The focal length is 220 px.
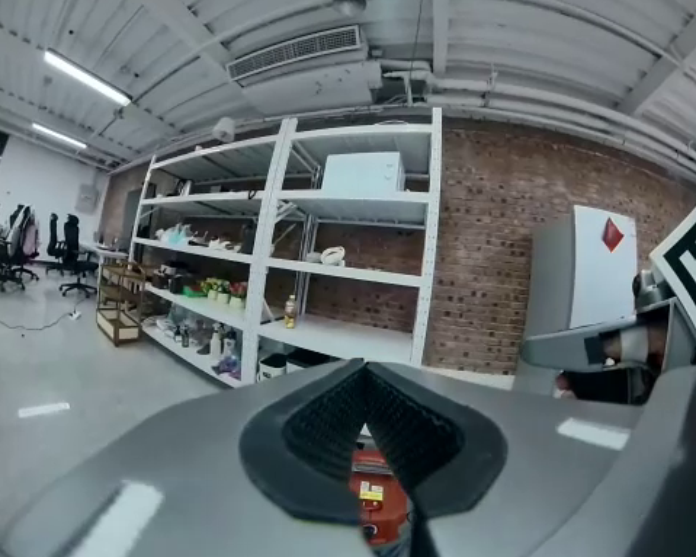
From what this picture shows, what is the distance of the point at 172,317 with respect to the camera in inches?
78.10

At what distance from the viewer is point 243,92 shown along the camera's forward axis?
62.03 inches

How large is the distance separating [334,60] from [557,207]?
7.126 feet

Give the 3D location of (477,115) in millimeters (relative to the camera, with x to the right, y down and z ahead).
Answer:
(1157, -1444, 1460)

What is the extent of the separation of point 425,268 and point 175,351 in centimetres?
198.6

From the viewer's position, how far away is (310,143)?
129.8 centimetres

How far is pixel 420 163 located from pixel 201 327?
92.98 inches

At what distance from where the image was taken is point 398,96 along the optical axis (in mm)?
1541

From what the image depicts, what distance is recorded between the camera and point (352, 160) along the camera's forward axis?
3.809 ft

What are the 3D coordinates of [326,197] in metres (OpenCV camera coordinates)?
(-0.125, -0.451, 1.163)

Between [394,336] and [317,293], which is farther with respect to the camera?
[317,293]

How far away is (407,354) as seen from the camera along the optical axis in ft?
3.830

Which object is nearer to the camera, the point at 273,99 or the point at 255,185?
the point at 273,99

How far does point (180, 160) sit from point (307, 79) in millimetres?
1417

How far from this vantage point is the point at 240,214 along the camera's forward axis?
208.4 centimetres

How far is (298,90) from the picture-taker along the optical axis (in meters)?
1.546

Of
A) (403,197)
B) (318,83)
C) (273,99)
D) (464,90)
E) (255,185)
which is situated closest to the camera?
(403,197)
